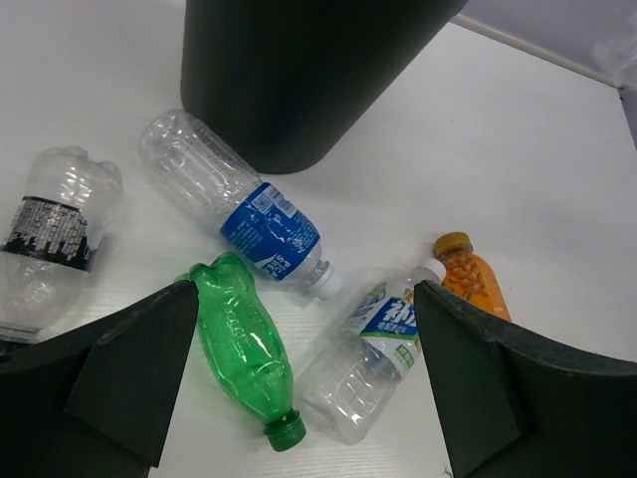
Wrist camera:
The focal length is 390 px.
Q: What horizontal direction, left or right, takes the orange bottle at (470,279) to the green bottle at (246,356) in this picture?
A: left
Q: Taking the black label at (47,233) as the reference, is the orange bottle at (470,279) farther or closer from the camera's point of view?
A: farther
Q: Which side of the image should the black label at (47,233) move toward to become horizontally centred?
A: right
